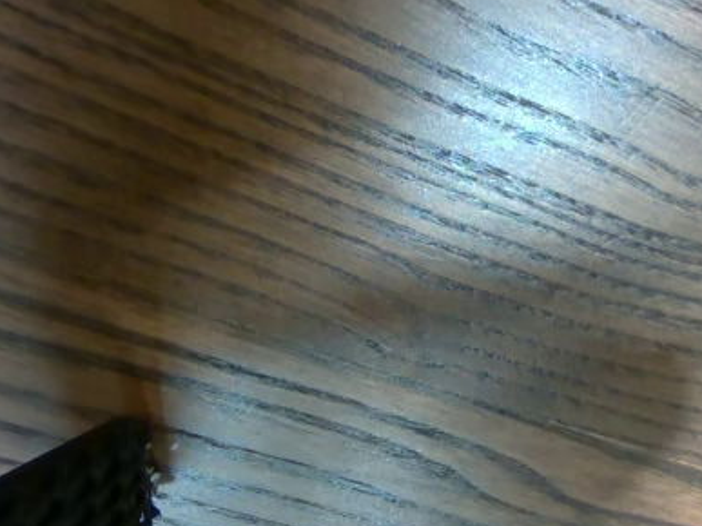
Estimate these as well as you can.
sensor-to-surface at (238, 379) distance: 0.102 metres
depth reading for the surface at (545, 37): 0.085 metres
the surface at (285, 253) camera distance: 0.095 metres
d(the surface at (26, 496), the surface at (285, 253)): 0.045 metres
range to the surface at (26, 496): 0.074 metres
the surface at (207, 214) distance from lens: 0.093 metres
depth of the surface at (561, 138): 0.090 metres
